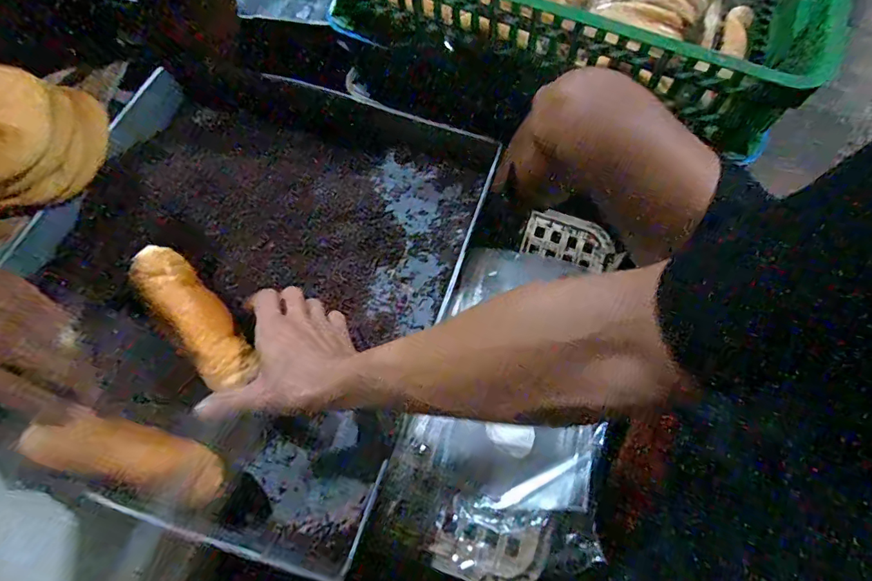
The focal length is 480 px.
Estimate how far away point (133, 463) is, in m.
0.40
